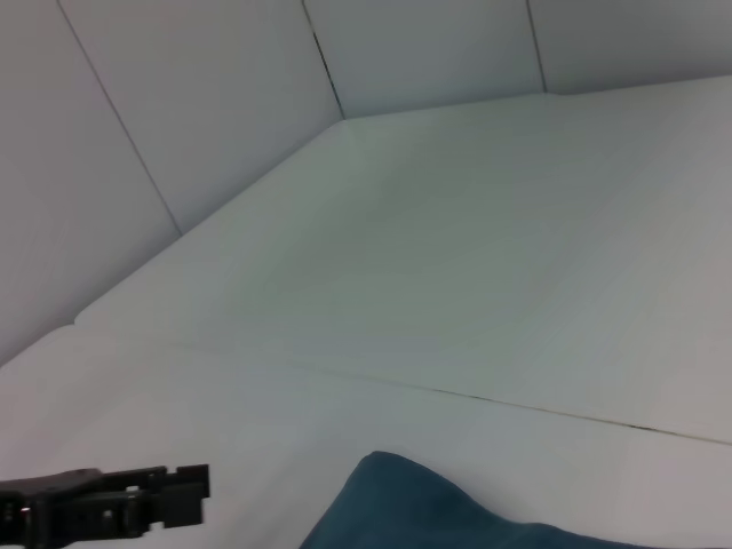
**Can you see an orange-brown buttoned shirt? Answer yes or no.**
no

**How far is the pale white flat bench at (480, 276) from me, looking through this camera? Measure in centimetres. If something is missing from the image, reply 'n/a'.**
Depth: 61.8 centimetres.

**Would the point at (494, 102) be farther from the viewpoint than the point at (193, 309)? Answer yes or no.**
yes

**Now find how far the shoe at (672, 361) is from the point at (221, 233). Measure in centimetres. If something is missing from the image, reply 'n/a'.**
n/a

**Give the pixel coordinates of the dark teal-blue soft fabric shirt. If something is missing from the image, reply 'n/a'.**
(458, 508)

